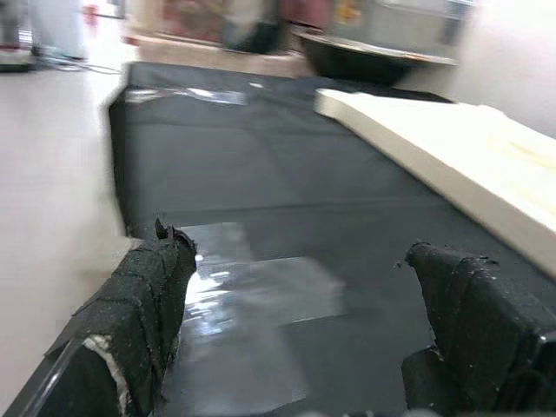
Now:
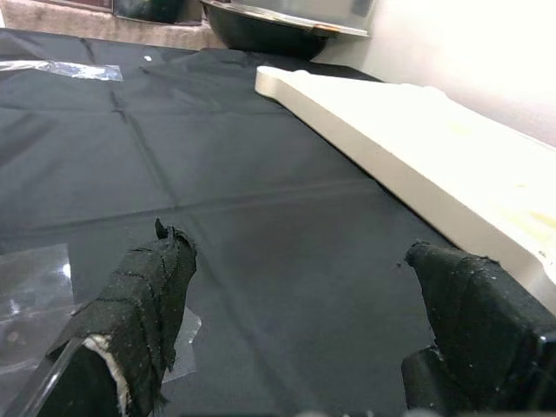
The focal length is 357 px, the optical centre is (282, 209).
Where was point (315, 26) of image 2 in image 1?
[404, 56]
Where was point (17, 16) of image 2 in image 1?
[149, 52]
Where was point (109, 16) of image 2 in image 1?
[218, 49]
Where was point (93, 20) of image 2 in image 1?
[205, 53]
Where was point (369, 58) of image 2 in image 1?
[454, 85]
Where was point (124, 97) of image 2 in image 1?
[245, 118]
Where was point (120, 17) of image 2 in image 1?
[227, 50]
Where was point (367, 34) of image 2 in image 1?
[455, 62]
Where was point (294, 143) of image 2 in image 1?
[387, 161]
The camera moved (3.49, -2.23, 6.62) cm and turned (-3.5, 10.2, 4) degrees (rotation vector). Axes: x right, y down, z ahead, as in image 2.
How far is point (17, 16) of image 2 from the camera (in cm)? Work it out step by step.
Same point in image 1: (149, 52)
Lens distortion: small
With the camera's turn undone = (149, 52) rotated by (3.5, -10.2, -4) degrees = (52, 22)
Parallax in x = 52 - 17 = 35 px
Pixels from centre = 52 - 282 = -230 px
Depth = (focal length * move right - pixels from centre * move ahead) / parallax = (357 * 3.49 - (-230) * 6.62) / 35 = (1245.93 - (-1522.6)) / 35 = 2768.53 / 35 = 79.1 cm
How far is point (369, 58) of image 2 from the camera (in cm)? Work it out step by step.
Same point in image 1: (454, 85)
Lens distortion: small
With the camera's turn undone = (454, 85) rotated by (3.5, -10.2, -4) degrees = (375, 60)
Parallax in x = 375 - 369 = 6 px, too small to triangulate
Depth ≈ 92.2 cm
